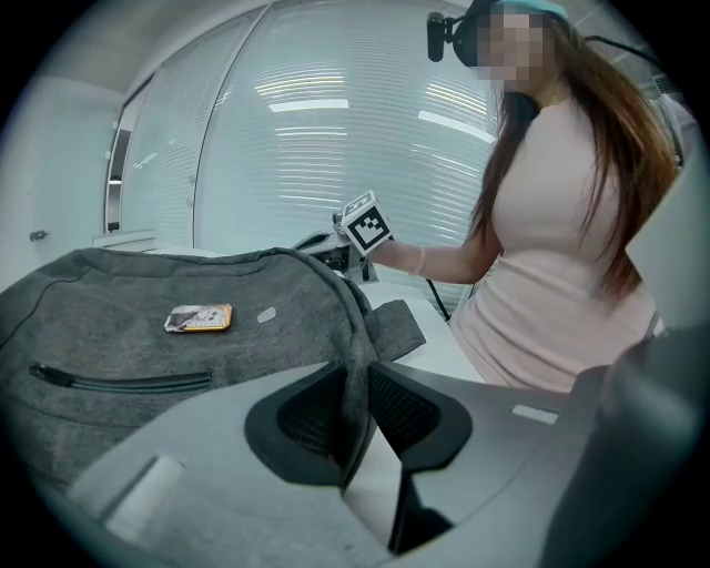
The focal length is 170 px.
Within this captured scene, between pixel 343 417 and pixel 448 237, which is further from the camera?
pixel 448 237

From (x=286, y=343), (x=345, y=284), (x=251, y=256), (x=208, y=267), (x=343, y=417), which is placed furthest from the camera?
(x=251, y=256)

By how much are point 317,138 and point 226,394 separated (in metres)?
0.621

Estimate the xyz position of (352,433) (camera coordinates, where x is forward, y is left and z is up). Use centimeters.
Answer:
(8.7, 0.2, -9.9)

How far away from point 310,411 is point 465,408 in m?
0.067

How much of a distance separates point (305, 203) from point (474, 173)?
545 millimetres

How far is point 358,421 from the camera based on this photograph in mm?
90

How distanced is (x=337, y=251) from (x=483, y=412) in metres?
0.261

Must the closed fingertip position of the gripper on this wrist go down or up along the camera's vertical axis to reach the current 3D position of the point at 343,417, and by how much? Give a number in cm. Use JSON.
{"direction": "down", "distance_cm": 3.4}

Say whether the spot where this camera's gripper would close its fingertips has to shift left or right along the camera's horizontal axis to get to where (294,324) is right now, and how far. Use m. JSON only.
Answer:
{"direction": "left", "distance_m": 0.067}

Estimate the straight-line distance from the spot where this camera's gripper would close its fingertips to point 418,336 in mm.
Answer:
98

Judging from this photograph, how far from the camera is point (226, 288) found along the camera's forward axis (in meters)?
0.191

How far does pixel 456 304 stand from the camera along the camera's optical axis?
1.757 ft

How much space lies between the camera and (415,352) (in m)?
0.198

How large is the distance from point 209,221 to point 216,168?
21.2 centimetres

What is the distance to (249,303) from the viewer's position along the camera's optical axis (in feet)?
0.599

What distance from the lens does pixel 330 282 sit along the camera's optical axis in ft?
0.599

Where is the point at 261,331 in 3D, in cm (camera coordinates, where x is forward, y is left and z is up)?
(14.8, 9.3, -4.9)

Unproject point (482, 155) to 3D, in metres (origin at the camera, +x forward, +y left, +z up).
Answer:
(0.387, -0.407, 0.406)

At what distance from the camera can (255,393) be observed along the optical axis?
59 millimetres

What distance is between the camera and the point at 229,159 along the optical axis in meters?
0.447

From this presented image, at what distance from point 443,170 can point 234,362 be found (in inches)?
24.54

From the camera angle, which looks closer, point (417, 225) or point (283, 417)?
point (283, 417)

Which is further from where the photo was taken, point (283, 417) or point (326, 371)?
point (326, 371)

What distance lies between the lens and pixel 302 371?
88mm

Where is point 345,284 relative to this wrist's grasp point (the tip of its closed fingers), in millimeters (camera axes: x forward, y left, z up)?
(67, 19, 50)

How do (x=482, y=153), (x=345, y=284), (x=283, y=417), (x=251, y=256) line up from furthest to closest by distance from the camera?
1. (x=482, y=153)
2. (x=251, y=256)
3. (x=345, y=284)
4. (x=283, y=417)
